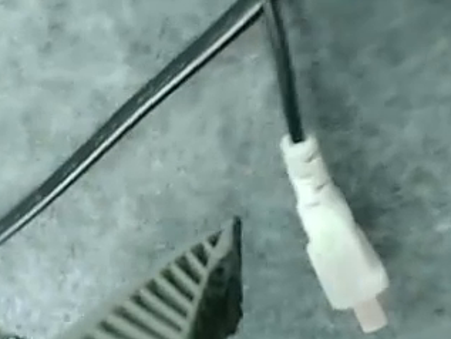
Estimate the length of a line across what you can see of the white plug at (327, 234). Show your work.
True size ~ 1.2 cm
Opposite edges: (307, 245), (355, 221)
Size in pixels = sqrt((355 - 307)**2 + (245 - 221)**2) = 54 px
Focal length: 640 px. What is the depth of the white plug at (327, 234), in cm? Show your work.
Depth = focal length * true size / size in pixels = 640 * 1.2 / 54 = 14.2 cm
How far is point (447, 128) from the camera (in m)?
0.143
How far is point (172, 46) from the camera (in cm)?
13.5
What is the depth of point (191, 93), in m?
0.141
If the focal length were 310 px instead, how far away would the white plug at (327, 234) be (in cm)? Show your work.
Depth = focal length * true size / size in pixels = 310 * 1.2 / 54 = 6.9 cm
